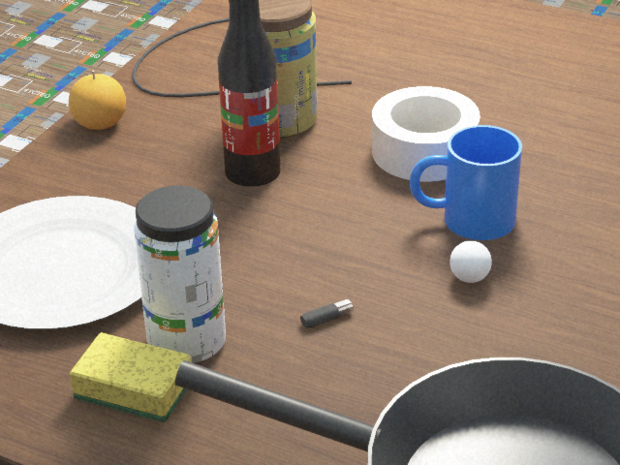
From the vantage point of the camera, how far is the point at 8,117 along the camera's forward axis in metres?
3.12

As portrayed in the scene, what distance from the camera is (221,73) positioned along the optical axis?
141.7 centimetres

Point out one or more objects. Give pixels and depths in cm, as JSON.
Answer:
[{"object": "mug", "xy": [476, 186], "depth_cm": 136.3}]

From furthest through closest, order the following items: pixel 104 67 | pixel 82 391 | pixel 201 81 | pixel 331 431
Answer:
pixel 104 67 > pixel 201 81 > pixel 82 391 > pixel 331 431

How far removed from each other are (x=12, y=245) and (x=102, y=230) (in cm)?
9.0

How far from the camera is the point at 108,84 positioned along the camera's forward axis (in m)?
1.55

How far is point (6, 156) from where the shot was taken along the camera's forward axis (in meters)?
2.99

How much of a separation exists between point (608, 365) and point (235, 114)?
0.46 meters

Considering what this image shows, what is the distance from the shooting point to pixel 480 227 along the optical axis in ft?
4.56

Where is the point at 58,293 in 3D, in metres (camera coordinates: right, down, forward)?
(-0.240, 0.058, 1.340)

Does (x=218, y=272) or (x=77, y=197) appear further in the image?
(x=77, y=197)

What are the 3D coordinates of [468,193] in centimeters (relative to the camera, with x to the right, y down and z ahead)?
(15.5, -3.8, 137.1)

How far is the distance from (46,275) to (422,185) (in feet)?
1.33

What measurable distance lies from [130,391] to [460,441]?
0.28m

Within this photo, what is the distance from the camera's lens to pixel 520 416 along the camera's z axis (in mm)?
1193

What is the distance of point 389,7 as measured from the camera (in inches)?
70.91

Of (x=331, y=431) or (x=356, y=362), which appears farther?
(x=356, y=362)

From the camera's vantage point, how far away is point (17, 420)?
1207mm
